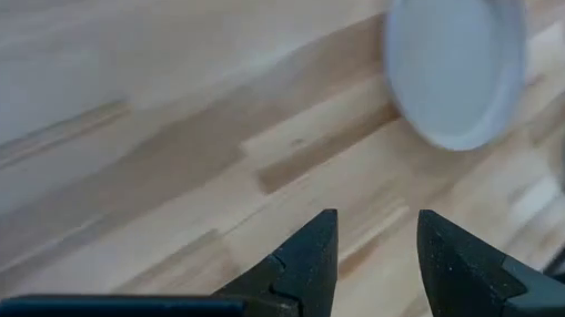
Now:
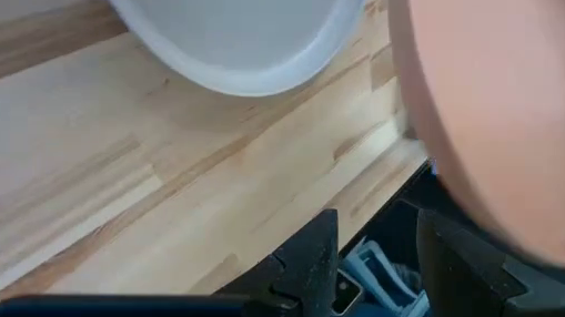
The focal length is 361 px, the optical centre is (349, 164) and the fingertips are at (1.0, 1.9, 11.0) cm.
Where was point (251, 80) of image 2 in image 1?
[457, 140]
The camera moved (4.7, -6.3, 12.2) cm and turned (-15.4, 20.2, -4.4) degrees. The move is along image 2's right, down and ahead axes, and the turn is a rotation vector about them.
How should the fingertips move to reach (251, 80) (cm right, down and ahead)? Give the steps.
Same point in image 1: (457, 140)
Lens distortion: small
Corrected for the turn = (457, 140) rotated by (15.4, -20.2, 4.4) degrees = (334, 44)
Shift in x = 334 - 251 = 83 px
Pixels from centre = 334 - 349 = -15 px
Depth = (focal length · move right - pixels from centre · move ahead) / shift = (361 · 4.7 - (-15) · 12.2) / 83 = (1696.7 - (-183)) / 83 = 1879.7 / 83 = 22.6 cm
Right of the camera = (x - centre x) · depth / focal length = (251 - 349) · 22.6 / 361 = -6.1 cm
Down from the camera = (y - centre y) · depth / focal length = (80 - 164) · 22.6 / 361 = -5.3 cm
Offset = (right, down, depth) - fingertips = (-6.1, -5.3, 22.6) - (1.0, 1.9, 11.0) = (-7.1, -7.2, 11.6) cm
Between the fingers? no
